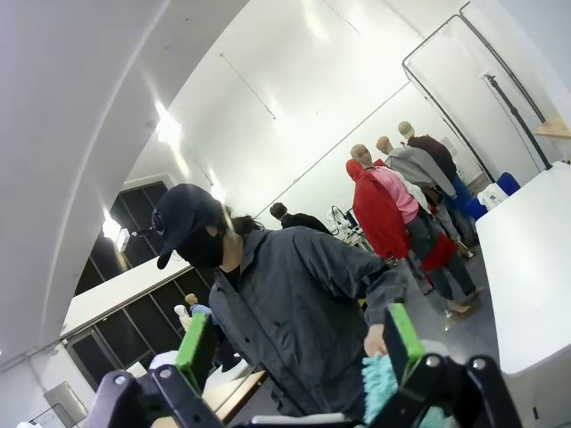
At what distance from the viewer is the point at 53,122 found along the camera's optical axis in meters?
1.39

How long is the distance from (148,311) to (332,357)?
7385 millimetres

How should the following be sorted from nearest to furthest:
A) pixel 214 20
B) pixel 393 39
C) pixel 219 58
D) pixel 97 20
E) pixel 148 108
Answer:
pixel 97 20 → pixel 214 20 → pixel 148 108 → pixel 393 39 → pixel 219 58

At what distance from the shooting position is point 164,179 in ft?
24.58

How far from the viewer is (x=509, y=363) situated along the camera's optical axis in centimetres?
53.0

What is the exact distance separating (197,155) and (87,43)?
576.3cm

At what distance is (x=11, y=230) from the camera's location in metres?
1.75

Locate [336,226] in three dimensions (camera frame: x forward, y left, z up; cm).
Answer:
(515.1, -81.2, -7.0)

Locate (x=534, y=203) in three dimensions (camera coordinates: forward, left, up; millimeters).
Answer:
(1046, -1026, 78)

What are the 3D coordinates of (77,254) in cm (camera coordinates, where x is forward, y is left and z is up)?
(278.5, 213.6, -32.6)

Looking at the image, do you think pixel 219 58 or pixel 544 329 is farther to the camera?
pixel 219 58

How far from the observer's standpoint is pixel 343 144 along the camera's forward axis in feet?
18.45

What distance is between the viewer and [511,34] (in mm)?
1878

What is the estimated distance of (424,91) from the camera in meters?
3.06

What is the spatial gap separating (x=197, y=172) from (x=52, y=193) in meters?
5.18

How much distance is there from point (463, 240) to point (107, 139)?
11.221 ft

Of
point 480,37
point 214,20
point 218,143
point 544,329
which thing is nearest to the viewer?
point 544,329

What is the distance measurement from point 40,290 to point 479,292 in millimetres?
4335

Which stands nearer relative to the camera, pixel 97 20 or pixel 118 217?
pixel 97 20

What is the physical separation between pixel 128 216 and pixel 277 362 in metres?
6.42

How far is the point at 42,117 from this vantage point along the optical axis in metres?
1.29

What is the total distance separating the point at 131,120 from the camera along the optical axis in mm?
1863

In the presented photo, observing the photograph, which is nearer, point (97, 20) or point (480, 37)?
point (97, 20)
